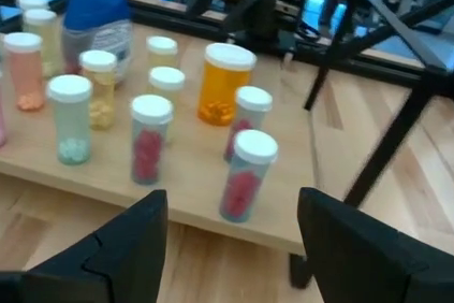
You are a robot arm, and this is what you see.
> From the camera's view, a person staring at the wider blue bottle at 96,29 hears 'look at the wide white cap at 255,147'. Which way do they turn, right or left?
Right.
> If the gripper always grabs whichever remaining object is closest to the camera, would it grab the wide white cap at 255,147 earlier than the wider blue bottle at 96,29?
Yes.
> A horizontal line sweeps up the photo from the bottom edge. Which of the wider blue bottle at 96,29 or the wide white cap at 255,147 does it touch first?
The wide white cap.
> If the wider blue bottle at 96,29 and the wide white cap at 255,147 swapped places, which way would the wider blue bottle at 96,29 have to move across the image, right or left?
Right.
